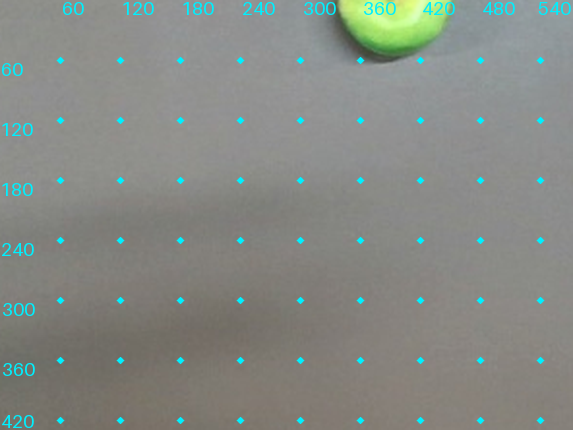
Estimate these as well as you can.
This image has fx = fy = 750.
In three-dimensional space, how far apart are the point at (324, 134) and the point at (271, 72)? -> About 6.5 centimeters
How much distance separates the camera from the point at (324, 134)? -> About 60.8 centimeters
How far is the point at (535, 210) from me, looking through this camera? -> About 61.0 centimeters
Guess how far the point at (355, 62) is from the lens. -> About 59.7 centimeters
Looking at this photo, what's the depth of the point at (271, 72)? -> About 60.2 centimeters
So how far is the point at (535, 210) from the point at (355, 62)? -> About 18.9 centimeters
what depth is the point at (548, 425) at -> About 64.1 centimeters
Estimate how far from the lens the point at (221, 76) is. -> About 60.5 centimeters
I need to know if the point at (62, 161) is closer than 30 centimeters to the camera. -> No
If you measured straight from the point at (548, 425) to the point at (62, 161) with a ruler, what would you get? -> About 47.1 centimeters
